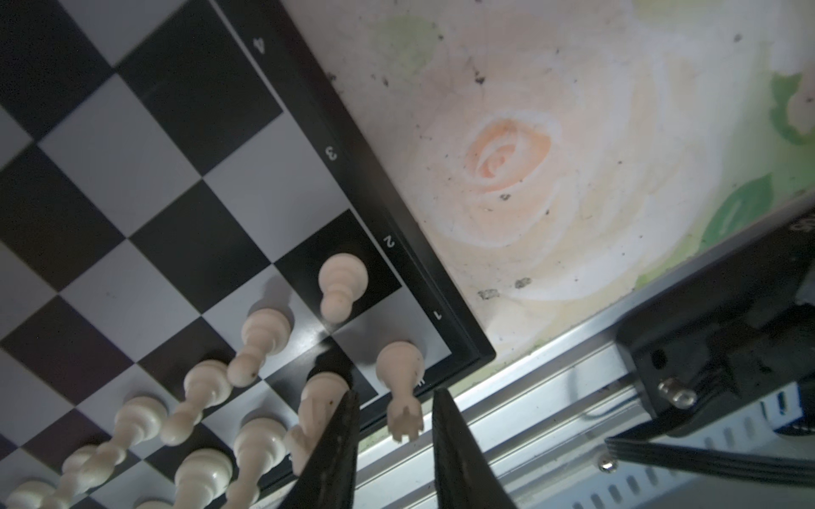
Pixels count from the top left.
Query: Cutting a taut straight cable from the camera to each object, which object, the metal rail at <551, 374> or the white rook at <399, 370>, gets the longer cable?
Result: The metal rail
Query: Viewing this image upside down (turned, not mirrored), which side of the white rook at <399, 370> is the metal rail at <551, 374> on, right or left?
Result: Left
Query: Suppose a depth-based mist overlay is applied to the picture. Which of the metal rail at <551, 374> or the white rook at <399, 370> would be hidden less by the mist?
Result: The white rook
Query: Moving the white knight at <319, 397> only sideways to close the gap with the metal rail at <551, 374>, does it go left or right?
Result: Right
